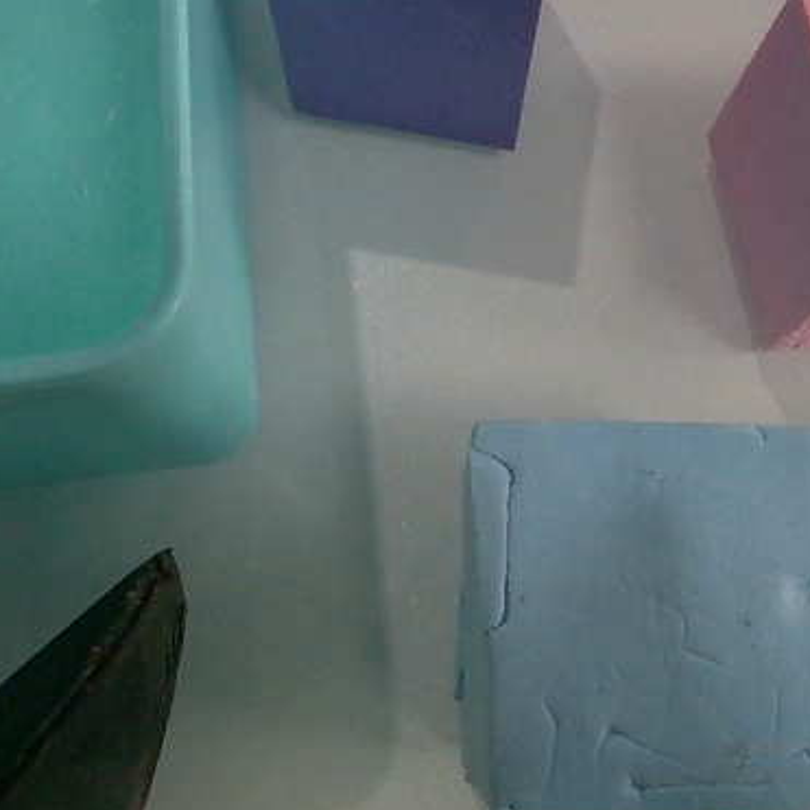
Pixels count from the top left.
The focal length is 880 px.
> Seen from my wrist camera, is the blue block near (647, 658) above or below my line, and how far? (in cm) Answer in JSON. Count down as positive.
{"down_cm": 3.7}
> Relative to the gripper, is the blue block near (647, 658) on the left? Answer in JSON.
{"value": false}
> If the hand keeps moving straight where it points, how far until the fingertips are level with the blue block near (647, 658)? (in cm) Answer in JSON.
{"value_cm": 1.6}
